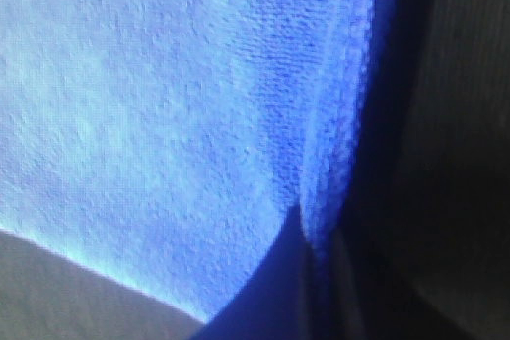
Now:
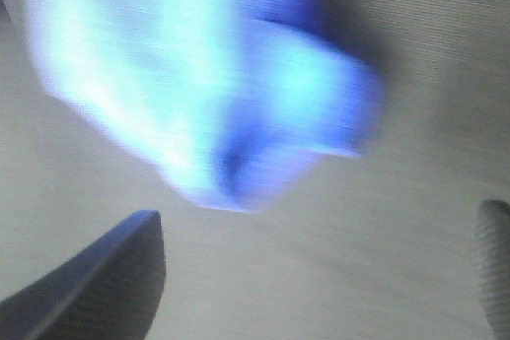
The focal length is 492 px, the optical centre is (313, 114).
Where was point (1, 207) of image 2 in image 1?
out of view
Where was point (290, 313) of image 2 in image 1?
out of view
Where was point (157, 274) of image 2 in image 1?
on the gripper
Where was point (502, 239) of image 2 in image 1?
on the gripper
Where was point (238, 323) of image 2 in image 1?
out of view
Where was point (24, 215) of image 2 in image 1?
out of view
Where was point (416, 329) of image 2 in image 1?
out of view
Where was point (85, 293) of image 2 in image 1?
on the gripper
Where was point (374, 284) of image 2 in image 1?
out of view
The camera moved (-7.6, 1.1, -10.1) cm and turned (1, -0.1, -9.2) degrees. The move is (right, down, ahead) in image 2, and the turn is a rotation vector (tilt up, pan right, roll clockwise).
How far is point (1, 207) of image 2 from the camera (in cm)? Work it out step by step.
In image 1: out of view, so can't triangulate
Depth ≈ 43.8 cm
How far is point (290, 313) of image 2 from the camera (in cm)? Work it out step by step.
In image 1: out of view, so can't triangulate
Depth ≈ 28.5 cm
